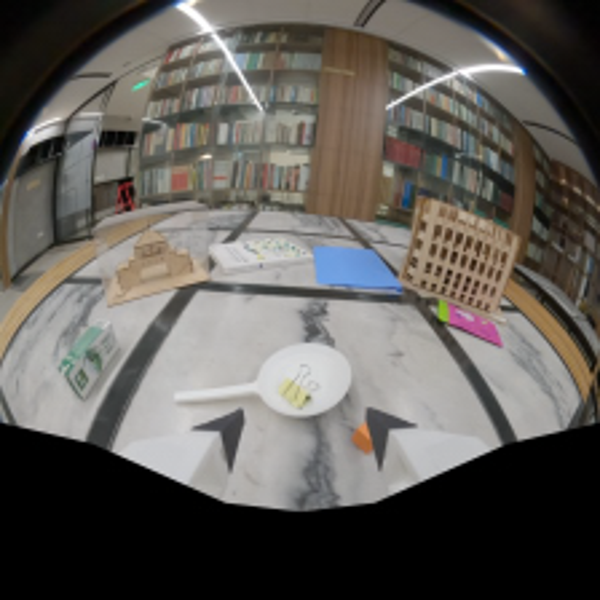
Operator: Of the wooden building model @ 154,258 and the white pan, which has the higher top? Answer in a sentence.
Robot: The wooden building model is taller.
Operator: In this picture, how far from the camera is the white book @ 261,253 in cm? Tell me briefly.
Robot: Approximately 68.4 centimetres.
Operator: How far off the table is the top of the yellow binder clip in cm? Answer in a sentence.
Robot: It reaches 4.1 centimetres.
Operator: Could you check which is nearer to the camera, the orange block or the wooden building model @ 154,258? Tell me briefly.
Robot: Should be the orange block.
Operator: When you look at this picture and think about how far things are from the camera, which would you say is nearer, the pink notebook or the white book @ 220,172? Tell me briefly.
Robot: The pink notebook.
